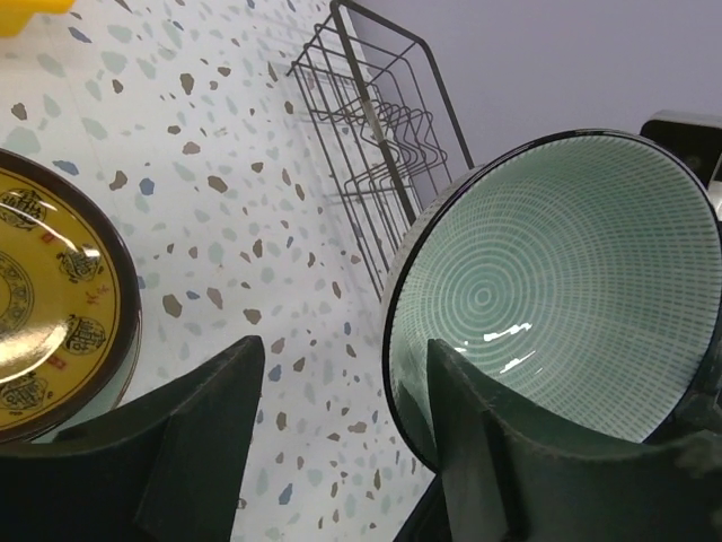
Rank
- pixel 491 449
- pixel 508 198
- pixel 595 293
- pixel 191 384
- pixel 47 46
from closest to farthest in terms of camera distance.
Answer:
pixel 491 449
pixel 191 384
pixel 508 198
pixel 595 293
pixel 47 46

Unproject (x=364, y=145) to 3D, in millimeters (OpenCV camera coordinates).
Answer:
(-5, -191, 651)

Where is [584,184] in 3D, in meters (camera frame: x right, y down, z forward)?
(0.068, -0.028, 0.136)

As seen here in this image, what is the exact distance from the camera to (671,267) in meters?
0.143

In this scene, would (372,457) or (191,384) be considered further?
(372,457)

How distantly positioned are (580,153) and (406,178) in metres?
0.625

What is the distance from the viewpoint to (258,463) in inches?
14.22

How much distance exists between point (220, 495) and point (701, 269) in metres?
0.153

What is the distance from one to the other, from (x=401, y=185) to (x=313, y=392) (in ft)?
0.756

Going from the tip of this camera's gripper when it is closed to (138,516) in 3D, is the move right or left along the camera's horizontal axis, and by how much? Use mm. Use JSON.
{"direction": "left", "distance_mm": 27}

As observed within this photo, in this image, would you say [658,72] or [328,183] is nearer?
[328,183]

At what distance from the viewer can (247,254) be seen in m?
0.415

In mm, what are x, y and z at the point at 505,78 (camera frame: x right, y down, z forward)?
(218, -310, 692)

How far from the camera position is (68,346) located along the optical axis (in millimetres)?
239

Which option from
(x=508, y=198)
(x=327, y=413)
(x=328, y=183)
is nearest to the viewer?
(x=508, y=198)

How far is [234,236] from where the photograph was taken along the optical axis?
40.8 cm

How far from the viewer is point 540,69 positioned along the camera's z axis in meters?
0.665

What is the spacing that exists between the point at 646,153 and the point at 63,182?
11.26 inches

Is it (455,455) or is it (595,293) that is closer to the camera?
(455,455)

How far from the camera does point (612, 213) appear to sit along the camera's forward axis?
0.471 ft

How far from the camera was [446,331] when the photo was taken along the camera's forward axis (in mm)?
156

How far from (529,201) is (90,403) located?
263 millimetres

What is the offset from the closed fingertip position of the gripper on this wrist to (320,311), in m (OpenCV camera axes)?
(-0.043, 0.015, 0.326)

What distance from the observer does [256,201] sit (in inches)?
17.49

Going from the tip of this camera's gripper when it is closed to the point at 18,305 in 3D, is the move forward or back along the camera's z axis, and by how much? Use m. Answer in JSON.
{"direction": "forward", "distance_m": 0.078}

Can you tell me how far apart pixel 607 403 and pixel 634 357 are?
19 mm

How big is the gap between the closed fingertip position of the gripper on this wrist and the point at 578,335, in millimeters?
88
